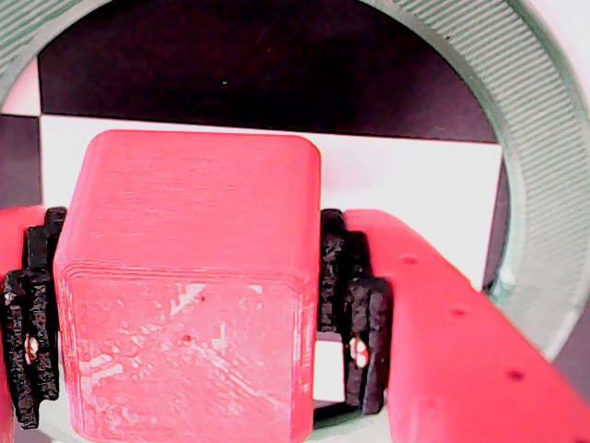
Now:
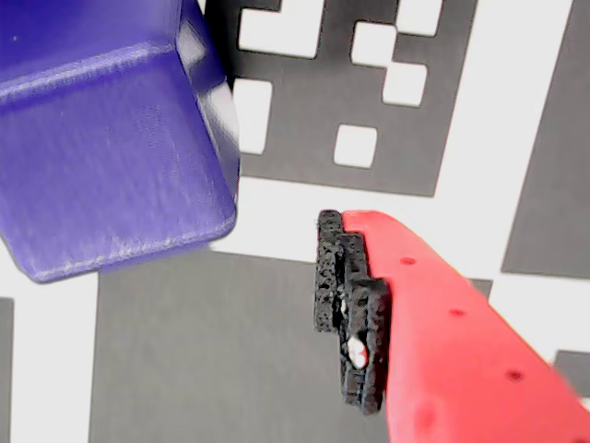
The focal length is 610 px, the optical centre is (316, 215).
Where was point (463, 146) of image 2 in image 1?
out of view
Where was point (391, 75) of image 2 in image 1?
out of view
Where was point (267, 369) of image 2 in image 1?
out of view
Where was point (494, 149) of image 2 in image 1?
out of view
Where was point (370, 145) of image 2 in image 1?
out of view
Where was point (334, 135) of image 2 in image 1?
out of view
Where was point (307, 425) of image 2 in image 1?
out of view
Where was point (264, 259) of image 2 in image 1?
out of view
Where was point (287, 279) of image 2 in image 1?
out of view
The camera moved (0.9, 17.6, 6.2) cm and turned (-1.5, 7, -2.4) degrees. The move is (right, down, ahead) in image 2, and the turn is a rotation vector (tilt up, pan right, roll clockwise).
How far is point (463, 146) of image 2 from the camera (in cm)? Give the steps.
Match in image 1: out of view, so can't triangulate
Depth ≈ 22.9 cm
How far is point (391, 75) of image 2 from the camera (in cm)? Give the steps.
Match in image 1: out of view, so can't triangulate
Depth ≈ 21.7 cm
